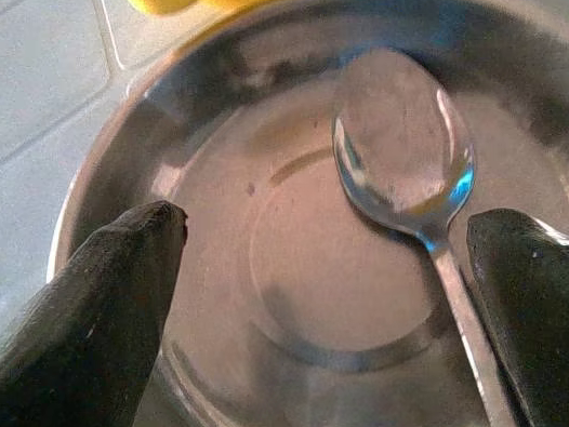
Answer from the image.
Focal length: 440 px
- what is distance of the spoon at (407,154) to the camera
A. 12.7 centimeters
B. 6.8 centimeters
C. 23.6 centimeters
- A
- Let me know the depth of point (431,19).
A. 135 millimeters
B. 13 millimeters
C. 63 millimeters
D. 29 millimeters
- A
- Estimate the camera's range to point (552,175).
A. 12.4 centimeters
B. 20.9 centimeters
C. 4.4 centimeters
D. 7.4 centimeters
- A
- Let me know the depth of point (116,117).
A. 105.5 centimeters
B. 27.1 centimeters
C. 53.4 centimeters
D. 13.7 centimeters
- D
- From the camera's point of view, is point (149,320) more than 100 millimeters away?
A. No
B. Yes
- A
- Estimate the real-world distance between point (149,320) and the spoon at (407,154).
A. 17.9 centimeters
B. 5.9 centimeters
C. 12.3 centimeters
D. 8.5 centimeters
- D
